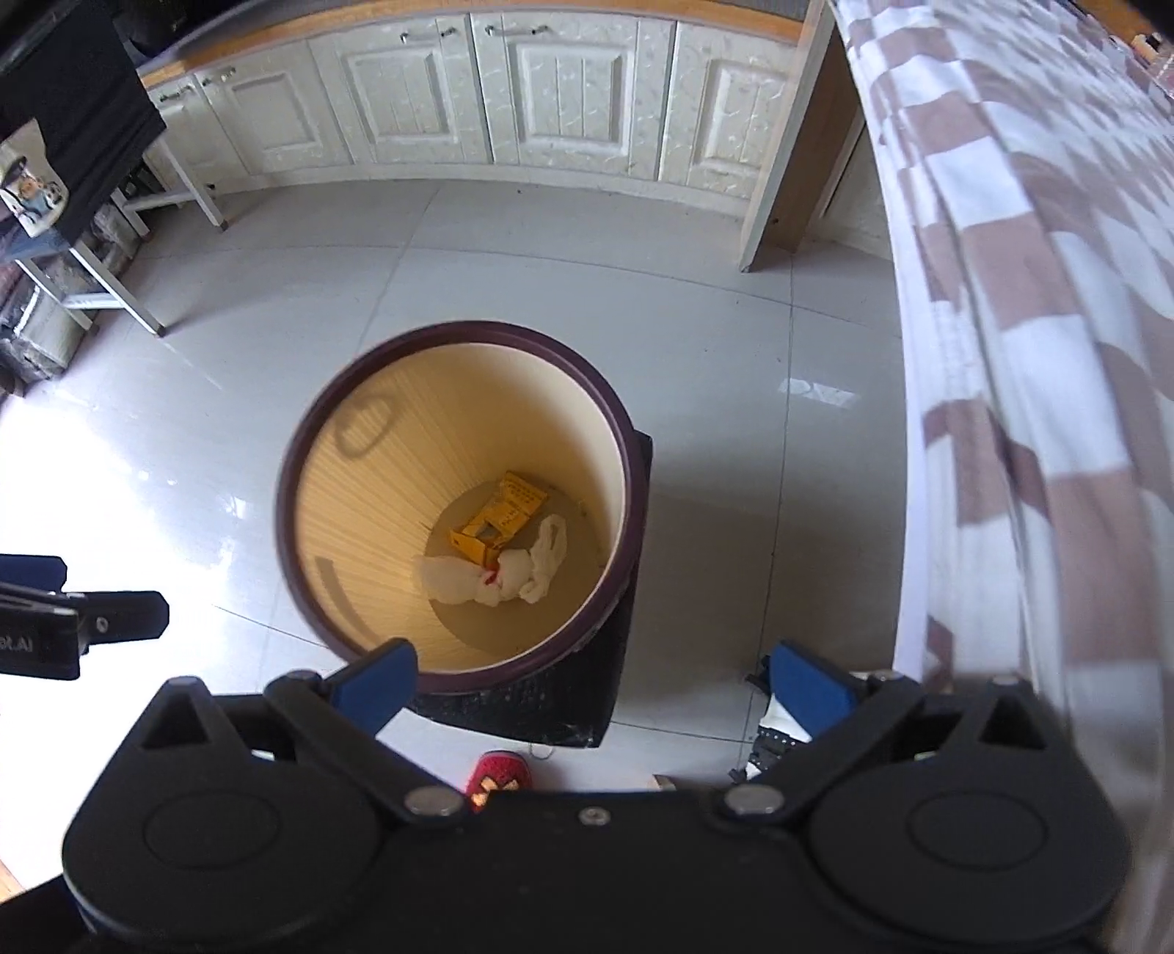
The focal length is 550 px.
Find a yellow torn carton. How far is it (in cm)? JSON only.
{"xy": [511, 507], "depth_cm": 55.2}
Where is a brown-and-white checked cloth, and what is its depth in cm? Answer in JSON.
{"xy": [1028, 294], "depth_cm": 9.6}
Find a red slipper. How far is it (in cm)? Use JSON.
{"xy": [500, 775], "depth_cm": 68.6}
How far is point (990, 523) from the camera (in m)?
0.098
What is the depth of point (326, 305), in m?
0.944
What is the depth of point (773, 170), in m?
0.723
